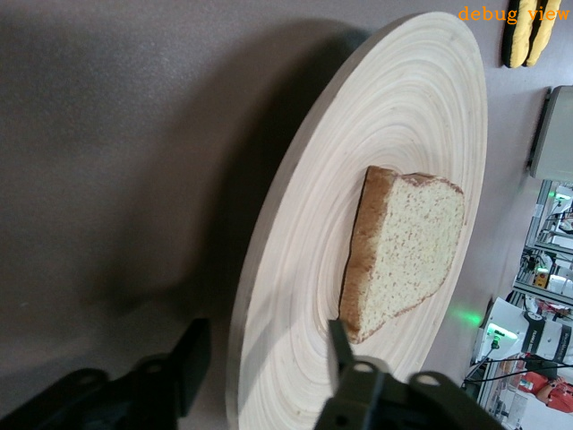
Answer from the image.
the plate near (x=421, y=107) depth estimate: 23 centimetres
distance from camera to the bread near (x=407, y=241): 25 centimetres
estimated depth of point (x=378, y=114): 19 centimetres
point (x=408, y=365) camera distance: 33 centimetres
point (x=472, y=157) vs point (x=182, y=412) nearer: point (x=182, y=412)
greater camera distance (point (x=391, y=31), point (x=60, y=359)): point (x=391, y=31)
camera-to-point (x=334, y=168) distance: 18 centimetres
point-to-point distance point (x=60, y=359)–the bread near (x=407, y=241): 21 centimetres
